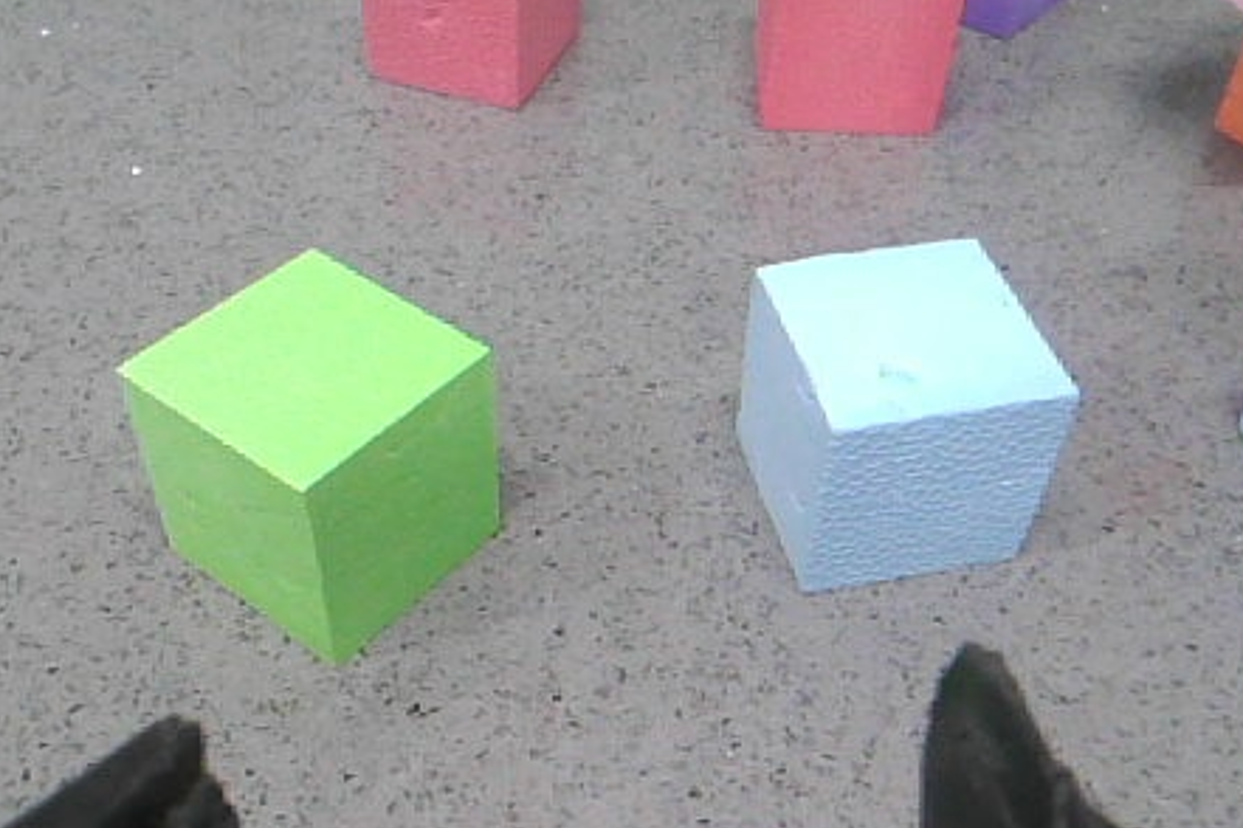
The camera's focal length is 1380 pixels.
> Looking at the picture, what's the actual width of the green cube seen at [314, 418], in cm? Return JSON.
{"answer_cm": 8.9}
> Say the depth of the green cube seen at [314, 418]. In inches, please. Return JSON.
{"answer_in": 11.9}
